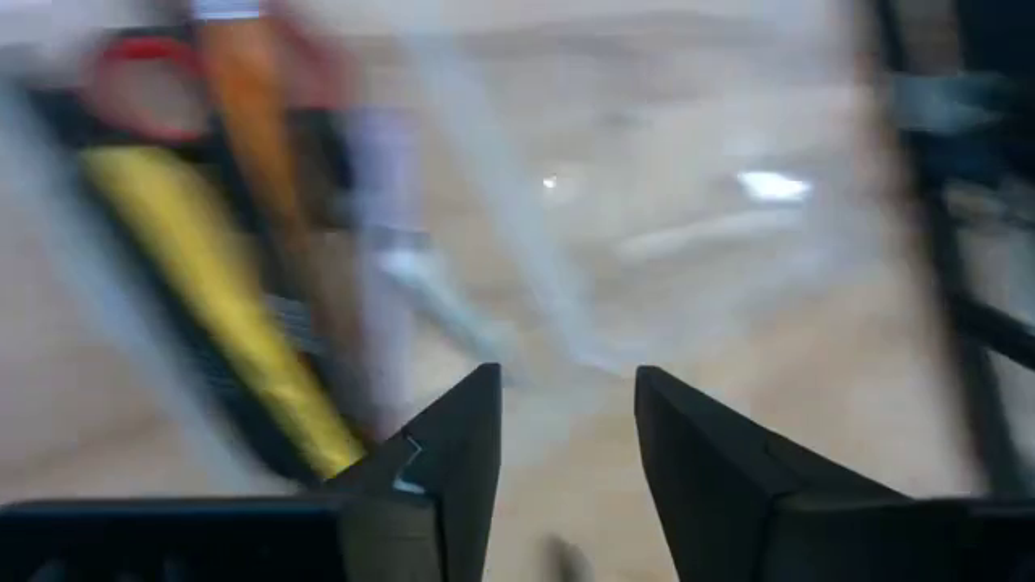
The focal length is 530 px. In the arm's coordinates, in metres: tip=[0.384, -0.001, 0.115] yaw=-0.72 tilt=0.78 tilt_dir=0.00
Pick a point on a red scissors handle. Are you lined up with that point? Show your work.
Red scissors handle: at (146, 65)
Going straight down, the gripper lands at: (379, 380)
Error right in the image: about -0.078 m
Error up in the image: about 0.098 m
Image right, in the arm's axes = (cos(yaw), sin(yaw)) = (cos(-0.72), sin(-0.72)) = (0.752, -0.659)
Image up, in the arm's axes = (-sin(yaw), cos(yaw)) = (0.659, 0.752)
Move = error right * image right + error up * image up = -0.078 * (0.752, -0.659) + 0.098 * (0.659, 0.752) = (0.006, 0.125) m
New position = tip + move = (0.384, -0.001) + (0.006, 0.125) = (0.390, 0.124) m
Length of the move = sqrt(0.006^2 + 0.125^2) = 0.125 m
Lined up (within 0.02 m)? 0.125 >= 0.02, so no
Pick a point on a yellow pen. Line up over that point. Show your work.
Yellow pen: at (219, 307)
Going straight down, the gripper lands at: (379, 380)
Error right in the image: about -0.054 m
Error up in the image: about 0.023 m
Image right, in the arm's axes = (cos(yaw), sin(yaw)) = (cos(-0.72), sin(-0.72)) = (0.752, -0.659)
Image up, in the arm's axes = (-sin(yaw), cos(yaw)) = (0.659, 0.752)
Move = error right * image right + error up * image up = -0.054 * (0.752, -0.659) + 0.023 * (0.659, 0.752) = (-0.025, 0.053) m
New position = tip + move = (0.384, -0.001) + (-0.025, 0.053) = (0.359, 0.052) m
Length of the move = sqrt((-0.025)^2 + 0.053^2) = 0.059 m
Already lined up (within 0.02 m)? 0.059 >= 0.02, so no
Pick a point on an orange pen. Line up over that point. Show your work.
Orange pen: at (267, 162)
Going straight down, the gripper lands at: (379, 380)
Error right in the image: about -0.043 m
Error up in the image: about 0.073 m
Image right, in the arm's axes = (cos(yaw), sin(yaw)) = (cos(-0.72), sin(-0.72)) = (0.752, -0.659)
Image up, in the arm's axes = (-sin(yaw), cos(yaw)) = (0.659, 0.752)
Move = error right * image right + error up * image up = -0.043 * (0.752, -0.659) + 0.073 * (0.659, 0.752) = (0.016, 0.083) m
New position = tip + move = (0.384, -0.001) + (0.016, 0.083) = (0.400, 0.082) m
Length of the move = sqrt(0.016^2 + 0.083^2) = 0.085 m
Already lined up (within 0.02 m)? 0.085 >= 0.02, so no
